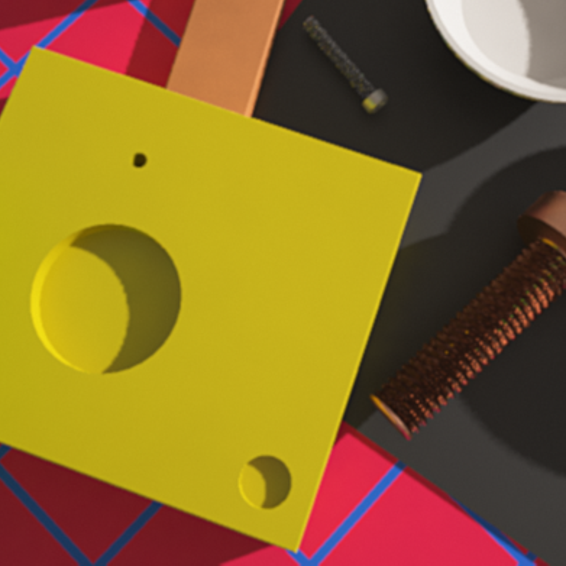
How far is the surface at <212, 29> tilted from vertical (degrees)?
About 90 degrees.

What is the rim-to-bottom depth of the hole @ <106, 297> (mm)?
About 9 mm.

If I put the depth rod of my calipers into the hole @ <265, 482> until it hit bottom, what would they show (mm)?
About 4 mm.

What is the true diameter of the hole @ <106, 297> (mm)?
About 49 mm.

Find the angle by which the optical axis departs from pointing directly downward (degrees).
About 9 degrees.

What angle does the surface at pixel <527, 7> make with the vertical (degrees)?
About 90 degrees.

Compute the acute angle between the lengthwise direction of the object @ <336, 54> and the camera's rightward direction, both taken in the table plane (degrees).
About 53 degrees.

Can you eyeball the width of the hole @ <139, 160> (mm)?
About 6 mm.

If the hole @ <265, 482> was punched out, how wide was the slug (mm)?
About 16 mm.

